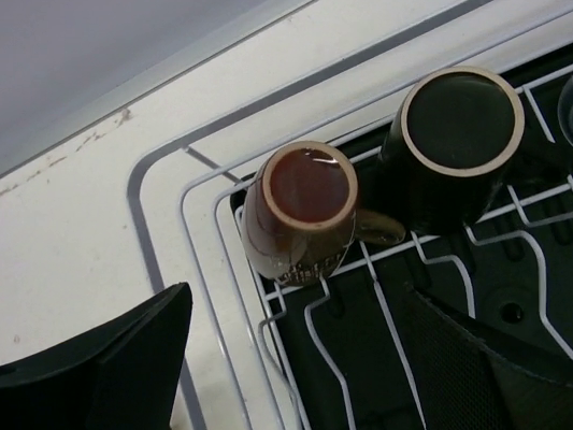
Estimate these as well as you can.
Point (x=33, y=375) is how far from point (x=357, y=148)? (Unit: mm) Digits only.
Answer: 239
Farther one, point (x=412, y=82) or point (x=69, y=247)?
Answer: point (x=69, y=247)
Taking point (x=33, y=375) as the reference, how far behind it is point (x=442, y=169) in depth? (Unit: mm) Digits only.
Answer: 104
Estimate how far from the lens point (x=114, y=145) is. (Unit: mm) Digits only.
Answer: 393
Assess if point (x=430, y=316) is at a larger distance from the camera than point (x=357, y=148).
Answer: nope
